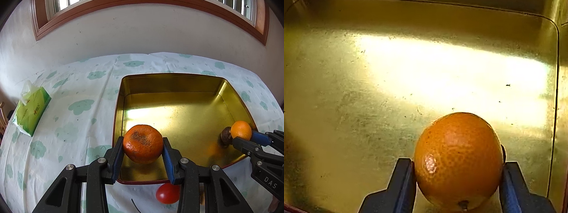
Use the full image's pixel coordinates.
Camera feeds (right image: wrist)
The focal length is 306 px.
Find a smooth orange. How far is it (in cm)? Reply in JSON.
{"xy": [459, 160], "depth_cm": 10.4}
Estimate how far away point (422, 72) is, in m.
0.200
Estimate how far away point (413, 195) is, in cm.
10.8
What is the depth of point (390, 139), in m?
0.174
